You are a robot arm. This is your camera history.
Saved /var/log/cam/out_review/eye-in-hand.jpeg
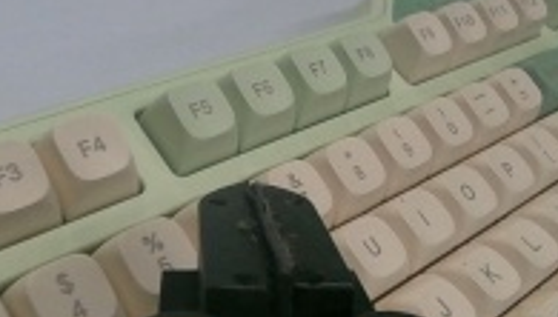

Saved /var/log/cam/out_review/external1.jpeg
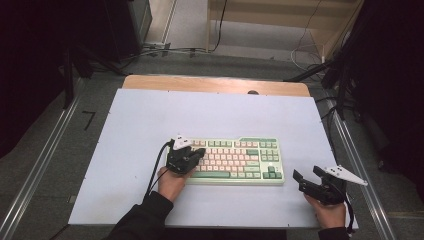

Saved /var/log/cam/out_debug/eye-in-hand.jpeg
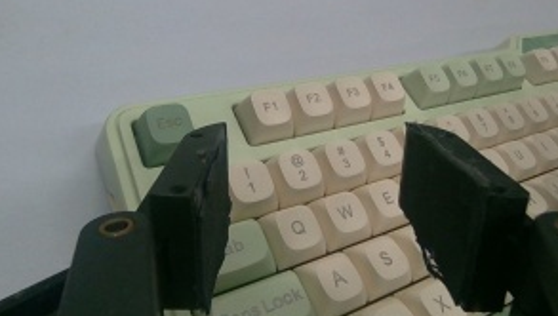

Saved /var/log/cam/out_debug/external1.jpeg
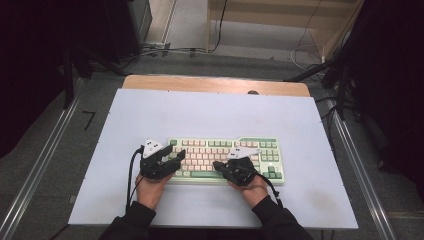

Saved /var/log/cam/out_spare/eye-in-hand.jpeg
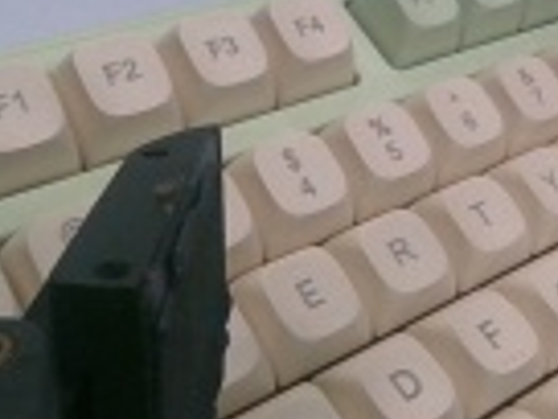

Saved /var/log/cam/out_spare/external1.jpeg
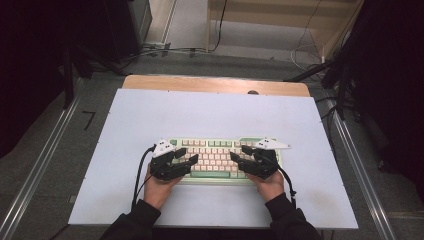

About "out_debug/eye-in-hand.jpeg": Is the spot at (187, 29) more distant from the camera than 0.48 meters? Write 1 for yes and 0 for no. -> 0
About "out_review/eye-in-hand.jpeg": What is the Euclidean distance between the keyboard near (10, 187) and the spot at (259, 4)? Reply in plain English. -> Estimated: 0.158 meters.
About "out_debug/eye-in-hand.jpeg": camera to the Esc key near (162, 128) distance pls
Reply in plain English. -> 0.133 meters.
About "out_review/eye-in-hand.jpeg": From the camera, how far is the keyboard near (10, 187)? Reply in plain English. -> Around 0.110 meters.
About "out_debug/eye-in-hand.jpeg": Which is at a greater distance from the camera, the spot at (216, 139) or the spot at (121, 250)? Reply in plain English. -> The spot at (216, 139) is farther.
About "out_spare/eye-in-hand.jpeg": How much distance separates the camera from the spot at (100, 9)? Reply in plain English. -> It's 0.210 meters away.
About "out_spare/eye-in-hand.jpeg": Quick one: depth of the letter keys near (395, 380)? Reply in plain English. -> 0.131 meters, roughly.
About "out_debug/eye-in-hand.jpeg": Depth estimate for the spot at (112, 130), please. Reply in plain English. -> The spot at (112, 130) sits about 0.140 meters away.
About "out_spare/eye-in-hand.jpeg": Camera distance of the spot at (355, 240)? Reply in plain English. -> Roughly 0.144 meters.
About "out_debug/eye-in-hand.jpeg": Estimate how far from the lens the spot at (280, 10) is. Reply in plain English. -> Roughly 0.264 meters from the viewpoint.
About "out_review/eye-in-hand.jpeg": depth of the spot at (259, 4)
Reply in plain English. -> It's 0.248 meters away.
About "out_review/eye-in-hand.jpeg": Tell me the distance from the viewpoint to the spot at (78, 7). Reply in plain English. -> Roughly 0.211 meters from the viewpoint.
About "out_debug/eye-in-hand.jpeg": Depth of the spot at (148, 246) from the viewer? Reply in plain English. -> It's about 0.064 meters away.
